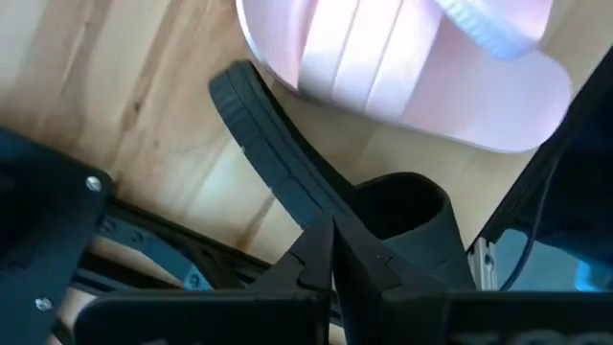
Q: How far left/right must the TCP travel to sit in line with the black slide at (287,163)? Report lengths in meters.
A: Left by 0.022 meters
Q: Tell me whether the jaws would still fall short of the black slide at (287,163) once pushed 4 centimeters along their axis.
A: Yes
